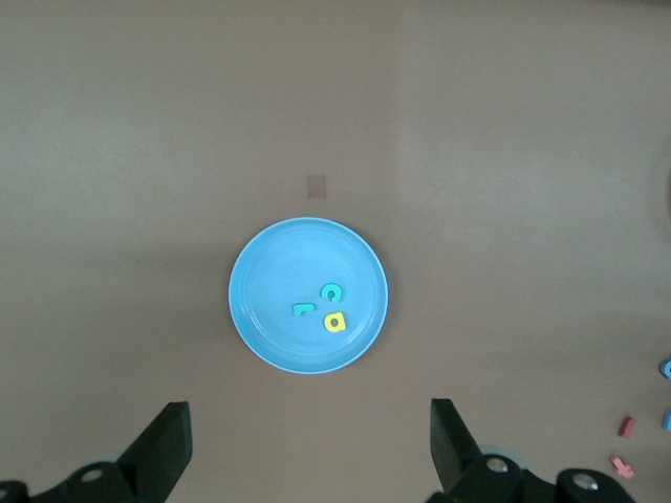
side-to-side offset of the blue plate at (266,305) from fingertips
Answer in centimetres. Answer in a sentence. The left-right offset of the blue plate at (266,305) with respect to the end effector is 8.2 cm left.
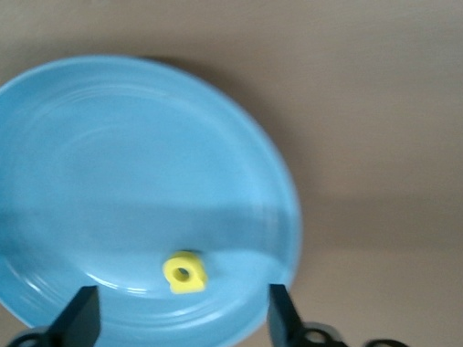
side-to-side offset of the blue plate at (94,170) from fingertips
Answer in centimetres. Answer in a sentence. The left-right offset of the blue plate at (94,170) with respect to the end effector is 5.5 cm left.
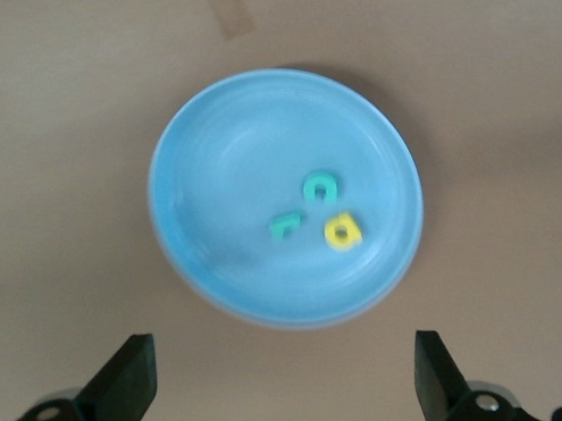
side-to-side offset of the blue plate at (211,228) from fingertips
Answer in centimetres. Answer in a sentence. The left-right offset of the blue plate at (211,228) with respect to the end effector is 7.1 cm left.
